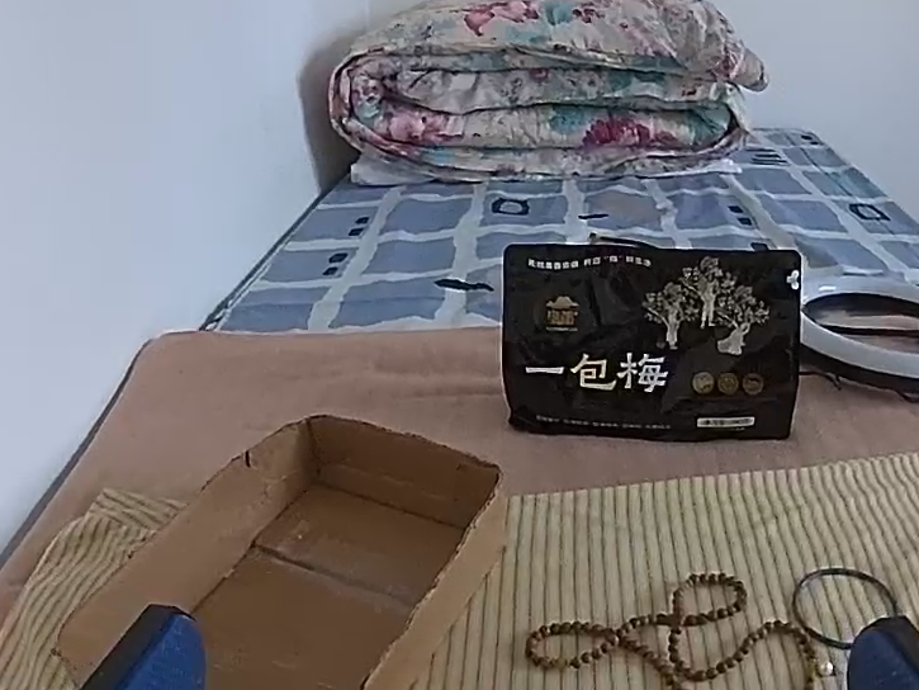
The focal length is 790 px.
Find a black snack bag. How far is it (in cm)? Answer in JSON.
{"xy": [617, 343], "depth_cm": 60.6}
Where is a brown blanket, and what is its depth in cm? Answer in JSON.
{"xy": [195, 400], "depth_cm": 69.0}
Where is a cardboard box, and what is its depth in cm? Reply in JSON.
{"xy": [328, 554], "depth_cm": 50.3}
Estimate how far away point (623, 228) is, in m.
1.085
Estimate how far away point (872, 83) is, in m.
1.625
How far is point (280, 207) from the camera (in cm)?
115.5
